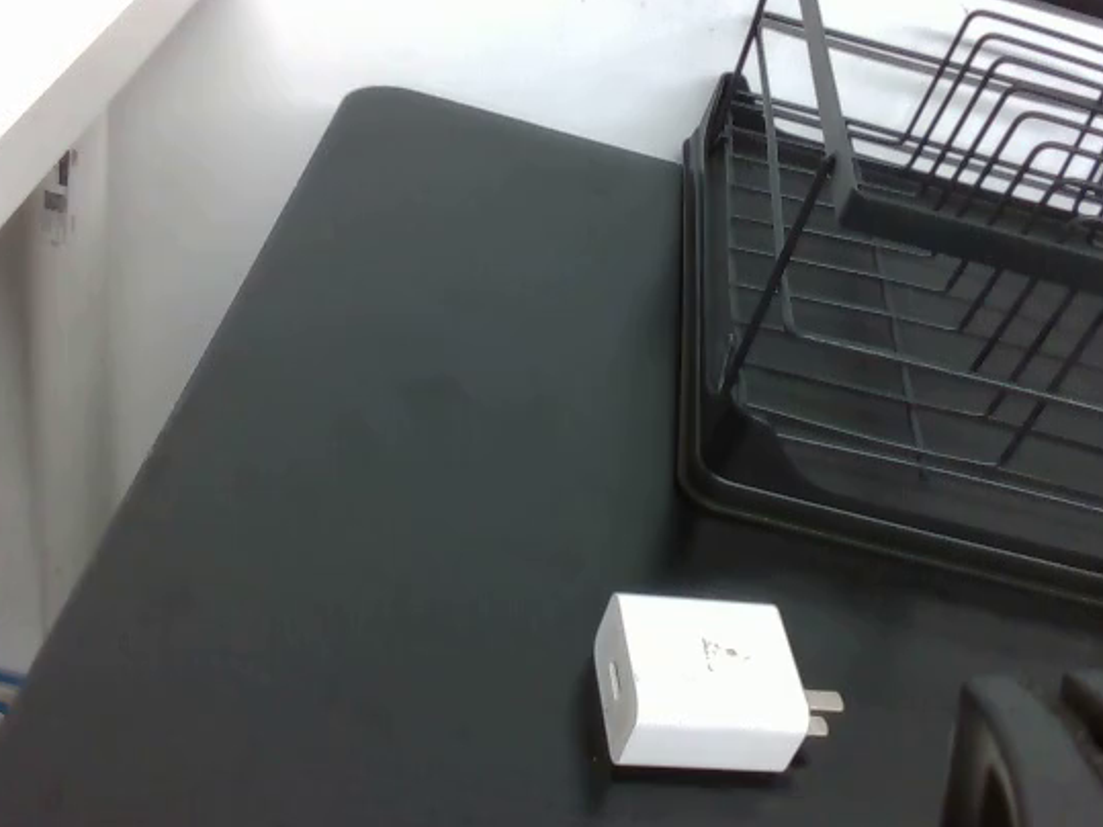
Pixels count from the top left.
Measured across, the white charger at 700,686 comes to 6.0 cm.
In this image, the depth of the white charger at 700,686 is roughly 35.4 cm.
